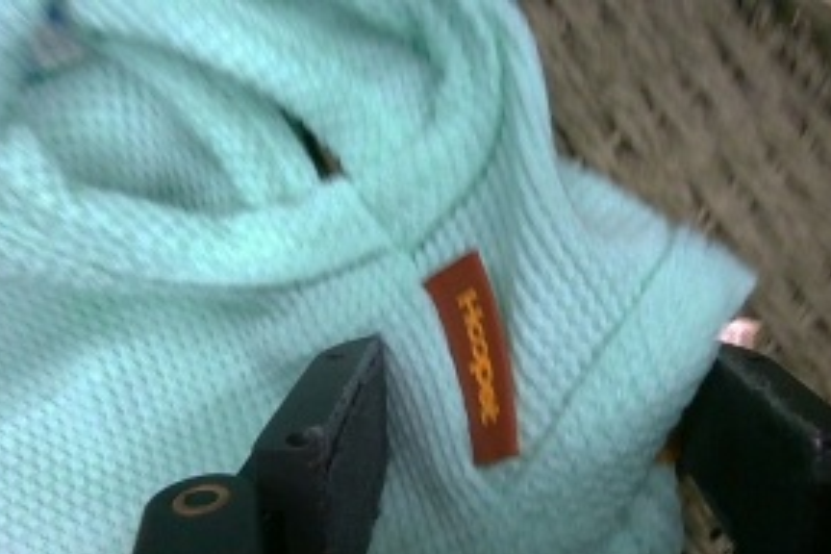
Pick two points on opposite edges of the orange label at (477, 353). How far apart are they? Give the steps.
Physical size ≈ 2.9 cm
Edges: (453, 266), (506, 458)
Size in pixels = √((506 − 453)² + (458 − 266)²) = 199 px
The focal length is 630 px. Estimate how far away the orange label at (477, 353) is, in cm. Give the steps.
Distance = focal length × physical size ÷ size in pixels = 630 × 2.9 ÷ 199 = 9.2 cm
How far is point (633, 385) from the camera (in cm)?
8.7
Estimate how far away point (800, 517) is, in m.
0.069
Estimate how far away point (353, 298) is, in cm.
9.6
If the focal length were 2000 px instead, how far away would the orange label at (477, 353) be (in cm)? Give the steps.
Distance = focal length × physical size ÷ size in pixels = 2000 × 2.9 ÷ 199 = 29.1 cm
